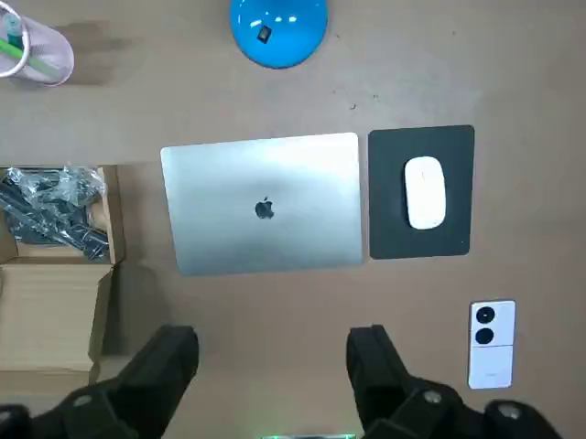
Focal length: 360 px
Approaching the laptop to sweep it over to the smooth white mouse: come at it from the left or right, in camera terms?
left
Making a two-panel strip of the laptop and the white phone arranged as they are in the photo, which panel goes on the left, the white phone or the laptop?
the laptop
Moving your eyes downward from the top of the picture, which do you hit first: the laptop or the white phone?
the laptop
